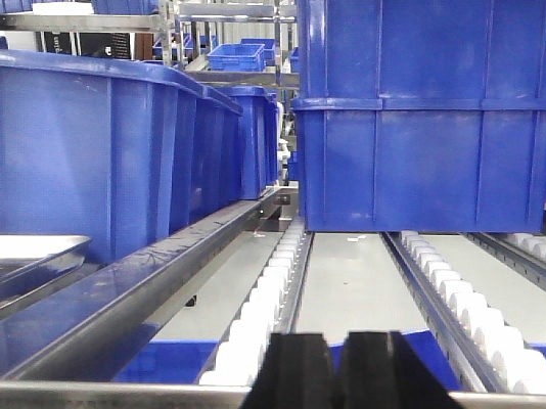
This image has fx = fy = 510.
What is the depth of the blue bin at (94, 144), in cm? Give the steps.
Real size ≈ 14.2 cm
Edges: (85, 234), (103, 59)
Apparent size = √((103 − 85)² + (234 − 59)²) = 176 px
Distance from the camera = focal length × real size / apparent size = 510 × 14.2 / 176 = 41.1 cm
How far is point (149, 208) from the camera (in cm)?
44.3
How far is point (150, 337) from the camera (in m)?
0.34
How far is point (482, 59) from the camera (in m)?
0.63
